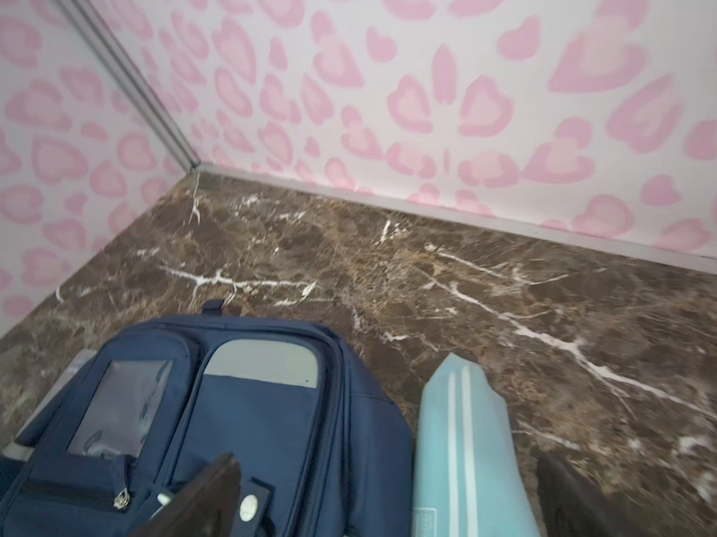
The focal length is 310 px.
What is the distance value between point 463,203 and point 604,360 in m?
0.247

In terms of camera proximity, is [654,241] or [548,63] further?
[654,241]

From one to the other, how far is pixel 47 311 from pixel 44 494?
34.1 cm

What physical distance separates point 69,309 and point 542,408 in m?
0.650

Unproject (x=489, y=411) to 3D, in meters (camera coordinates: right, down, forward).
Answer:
(0.096, 0.098, 0.215)

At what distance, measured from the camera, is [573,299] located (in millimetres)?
301

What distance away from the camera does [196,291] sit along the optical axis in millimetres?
462

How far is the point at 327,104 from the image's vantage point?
0.433 meters

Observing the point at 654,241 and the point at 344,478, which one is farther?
the point at 654,241

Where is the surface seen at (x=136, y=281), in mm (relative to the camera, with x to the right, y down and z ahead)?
(-340, 19, 512)

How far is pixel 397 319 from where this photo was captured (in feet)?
1.136

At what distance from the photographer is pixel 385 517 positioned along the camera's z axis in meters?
0.198

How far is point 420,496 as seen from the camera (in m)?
0.206

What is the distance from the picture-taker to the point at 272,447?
0.248m

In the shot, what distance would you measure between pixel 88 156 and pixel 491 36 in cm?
69.4

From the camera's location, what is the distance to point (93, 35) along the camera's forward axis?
21.73 inches

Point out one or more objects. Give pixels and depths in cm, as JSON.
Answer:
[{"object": "pouch", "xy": [464, 447], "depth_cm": 20.8}, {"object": "bag", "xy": [244, 424], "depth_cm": 26.5}]
